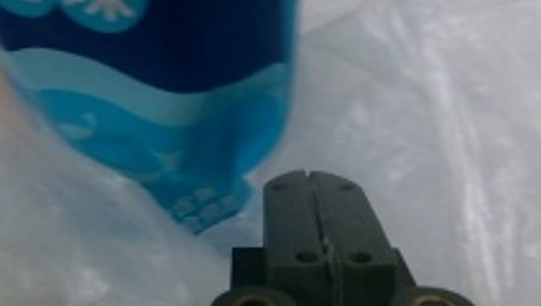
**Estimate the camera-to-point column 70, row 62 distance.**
10 cm

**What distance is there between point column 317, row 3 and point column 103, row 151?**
14 cm

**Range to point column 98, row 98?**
10 cm

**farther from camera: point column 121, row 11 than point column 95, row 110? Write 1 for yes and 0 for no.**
0

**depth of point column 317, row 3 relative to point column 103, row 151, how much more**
12 cm

